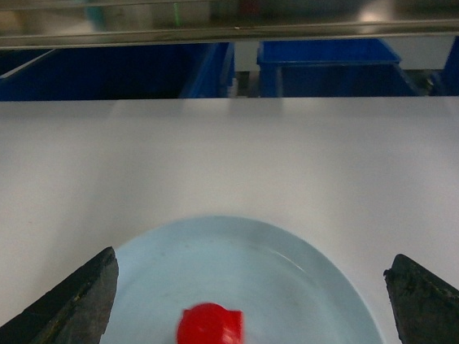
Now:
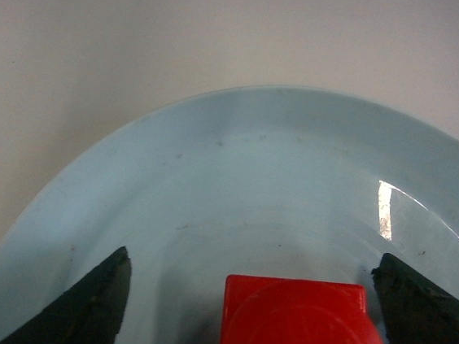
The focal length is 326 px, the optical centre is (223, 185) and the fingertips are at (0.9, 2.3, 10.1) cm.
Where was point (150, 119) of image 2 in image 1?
[147, 233]
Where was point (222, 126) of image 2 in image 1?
[188, 236]
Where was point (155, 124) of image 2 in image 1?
[150, 236]
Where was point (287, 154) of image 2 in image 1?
[224, 251]
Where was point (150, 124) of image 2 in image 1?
[148, 236]
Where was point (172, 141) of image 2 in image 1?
[159, 245]
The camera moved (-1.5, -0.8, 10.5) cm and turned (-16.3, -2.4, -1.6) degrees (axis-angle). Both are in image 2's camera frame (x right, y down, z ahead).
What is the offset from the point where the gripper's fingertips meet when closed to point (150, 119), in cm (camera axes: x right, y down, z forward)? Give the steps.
In image 1: (147, 233)
Lens distortion: small
Corrected for the turn = (147, 233) rotated by (16.3, 2.4, 1.6) degrees = (161, 138)
Parallax in y = 138 - 119 = 19 px
Pixels from centre = 138 - 185 = -47 px
Depth = (focal length · move down - pixels from centre · move ahead) / parallax = (326 · (-0.8) - (-47) · 10.5) / 19 = (-260.8 - (-493.5)) / 19 = 232.7 / 19 = 12.2 cm
Right of the camera = (x - centre x) · depth / focal length = (150 - 223) · 12.2 / 326 = -2.7 cm
Down from the camera = (y - centre y) · depth / focal length = (119 - 185) · 12.2 / 326 = -2.5 cm
From the fingertips = (right, down, depth) - fingertips = (-2.7, -2.5, 12.2) - (0.9, 2.3, 10.1) = (-3.6, -4.8, 2.1) cm
Between the fingers? no
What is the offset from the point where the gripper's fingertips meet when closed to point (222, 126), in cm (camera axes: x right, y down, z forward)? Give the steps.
In image 1: (188, 236)
Lens distortion: small
Corrected for the turn = (188, 236) rotated by (16.3, 2.4, 1.6) degrees = (202, 142)
Parallax in x = 202 - 222 = -20 px
Pixels from centre = 202 - 223 = -21 px
Depth = (focal length · move right - pixels from centre · move ahead) / parallax = (326 · (-1.5) - (-21) · 10.5) / (-20) = (-489 - (-220.5)) / (-20) = -268.5 / (-20) = 13.4 cm
Right of the camera = (x - centre x) · depth / focal length = (222 - 223) · 13.4 / 326 = 0.0 cm
Down from the camera = (y - centre y) · depth / focal length = (126 - 185) · 13.4 / 326 = -2.4 cm
From the fingertips = (right, down, depth) - fingertips = (0.0, -2.4, 13.4) - (0.9, 2.3, 10.1) = (-0.9, -4.7, 3.3) cm
Between the fingers? no
